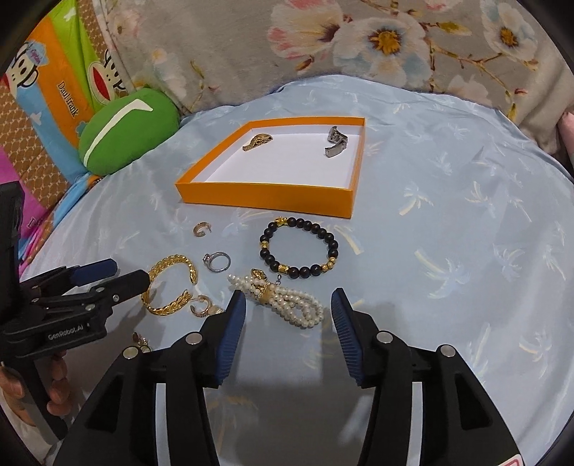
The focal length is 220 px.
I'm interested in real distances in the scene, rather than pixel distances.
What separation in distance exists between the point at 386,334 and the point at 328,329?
0.061m

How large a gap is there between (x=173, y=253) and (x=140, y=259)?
49mm

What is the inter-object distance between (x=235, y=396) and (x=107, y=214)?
38.3 centimetres

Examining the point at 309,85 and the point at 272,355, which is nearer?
the point at 272,355

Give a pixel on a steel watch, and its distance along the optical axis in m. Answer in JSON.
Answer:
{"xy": [335, 145], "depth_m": 0.276}

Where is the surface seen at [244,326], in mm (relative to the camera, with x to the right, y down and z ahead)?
(-30, 58, 141)

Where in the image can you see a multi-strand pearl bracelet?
(287,297)

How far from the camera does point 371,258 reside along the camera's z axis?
0.532ft

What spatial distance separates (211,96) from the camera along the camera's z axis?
0.511 metres

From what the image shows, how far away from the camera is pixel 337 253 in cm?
16.7

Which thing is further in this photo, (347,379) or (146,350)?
(146,350)

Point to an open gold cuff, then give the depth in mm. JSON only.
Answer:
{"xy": [170, 287], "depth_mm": 173}

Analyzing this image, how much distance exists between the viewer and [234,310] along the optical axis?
99mm

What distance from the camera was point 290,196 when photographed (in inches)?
7.78

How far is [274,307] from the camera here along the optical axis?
0.143 m

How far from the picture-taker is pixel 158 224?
0.799 ft

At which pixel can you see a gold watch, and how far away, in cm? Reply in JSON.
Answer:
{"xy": [256, 141], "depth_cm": 33.8}

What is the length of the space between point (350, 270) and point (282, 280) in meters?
0.051

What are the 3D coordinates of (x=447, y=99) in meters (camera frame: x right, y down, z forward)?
(0.360, -0.322, 0.326)

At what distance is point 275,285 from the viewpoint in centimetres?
14.7

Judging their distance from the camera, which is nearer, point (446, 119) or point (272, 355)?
point (272, 355)
